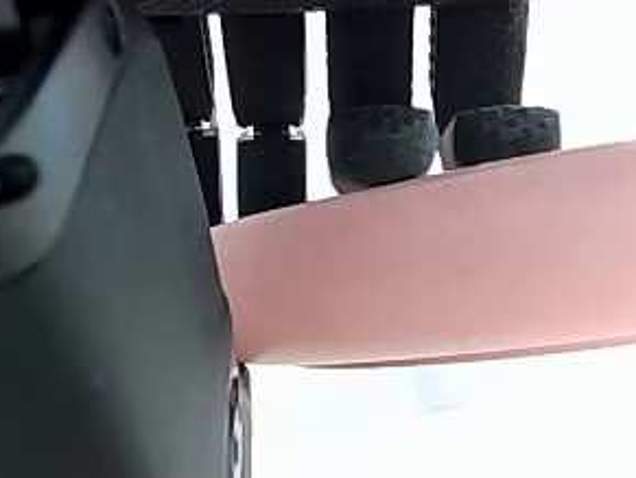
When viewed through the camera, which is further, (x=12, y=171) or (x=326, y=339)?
(x=326, y=339)

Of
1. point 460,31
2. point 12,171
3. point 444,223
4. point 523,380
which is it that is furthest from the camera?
point 523,380

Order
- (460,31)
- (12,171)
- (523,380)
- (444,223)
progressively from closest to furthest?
(12,171)
(444,223)
(460,31)
(523,380)

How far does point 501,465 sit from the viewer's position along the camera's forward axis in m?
0.436

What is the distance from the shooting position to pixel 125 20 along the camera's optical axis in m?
0.059

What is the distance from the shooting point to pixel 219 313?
0.267ft

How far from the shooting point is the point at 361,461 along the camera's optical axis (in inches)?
18.20

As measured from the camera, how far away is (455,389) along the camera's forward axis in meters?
0.462

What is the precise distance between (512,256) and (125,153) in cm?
4.7

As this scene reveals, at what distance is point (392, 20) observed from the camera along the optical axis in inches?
4.12

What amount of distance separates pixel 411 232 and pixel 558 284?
0.019 m

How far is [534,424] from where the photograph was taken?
1.443 ft

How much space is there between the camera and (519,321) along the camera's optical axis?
0.272 feet

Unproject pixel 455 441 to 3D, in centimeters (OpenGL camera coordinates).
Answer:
(9.1, -13.4, -44.9)

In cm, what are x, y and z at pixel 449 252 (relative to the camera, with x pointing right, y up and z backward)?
(1.6, -0.2, -8.2)

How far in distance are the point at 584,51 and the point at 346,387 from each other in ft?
1.083

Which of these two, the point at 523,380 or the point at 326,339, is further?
the point at 523,380

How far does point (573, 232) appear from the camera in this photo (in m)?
0.079

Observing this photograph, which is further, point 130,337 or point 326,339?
point 326,339

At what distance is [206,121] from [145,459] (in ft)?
0.223

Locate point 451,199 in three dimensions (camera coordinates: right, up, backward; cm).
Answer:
(1.6, 0.5, -8.1)

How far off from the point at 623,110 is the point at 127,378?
527mm

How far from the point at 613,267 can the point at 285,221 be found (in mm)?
40
